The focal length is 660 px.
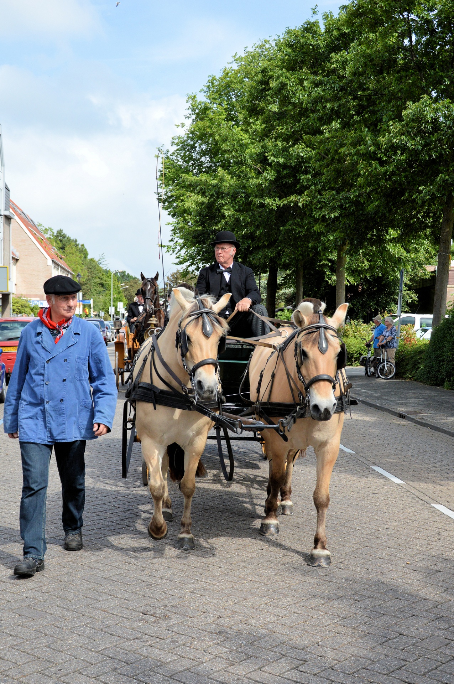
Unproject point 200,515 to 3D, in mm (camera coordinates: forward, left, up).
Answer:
(6230, 251, -1628)

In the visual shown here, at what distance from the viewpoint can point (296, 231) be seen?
87.4 feet

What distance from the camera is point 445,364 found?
18.7 metres

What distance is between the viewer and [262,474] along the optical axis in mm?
8102

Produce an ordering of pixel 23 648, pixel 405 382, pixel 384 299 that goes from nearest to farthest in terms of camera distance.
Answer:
pixel 23 648 → pixel 405 382 → pixel 384 299

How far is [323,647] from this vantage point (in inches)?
141

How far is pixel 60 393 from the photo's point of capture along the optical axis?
4812mm

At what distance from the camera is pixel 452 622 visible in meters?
3.95

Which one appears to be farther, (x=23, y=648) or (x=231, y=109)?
(x=231, y=109)

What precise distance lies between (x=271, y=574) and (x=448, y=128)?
1398 centimetres

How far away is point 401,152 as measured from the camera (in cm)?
1702

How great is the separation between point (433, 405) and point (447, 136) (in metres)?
6.43

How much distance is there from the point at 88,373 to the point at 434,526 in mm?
3456

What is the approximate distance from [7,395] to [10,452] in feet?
17.5

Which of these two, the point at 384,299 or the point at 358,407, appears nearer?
the point at 358,407

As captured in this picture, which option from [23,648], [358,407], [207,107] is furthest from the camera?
[207,107]

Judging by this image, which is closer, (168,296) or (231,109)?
(168,296)

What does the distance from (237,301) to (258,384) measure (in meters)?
1.39

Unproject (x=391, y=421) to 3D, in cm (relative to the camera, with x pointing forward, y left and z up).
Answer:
(1371, -341, -164)

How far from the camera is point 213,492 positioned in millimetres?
7133

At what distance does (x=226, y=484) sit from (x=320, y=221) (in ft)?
55.5

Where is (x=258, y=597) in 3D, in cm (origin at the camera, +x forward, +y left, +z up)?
(429, -20, -165)

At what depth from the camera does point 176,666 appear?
3350 millimetres
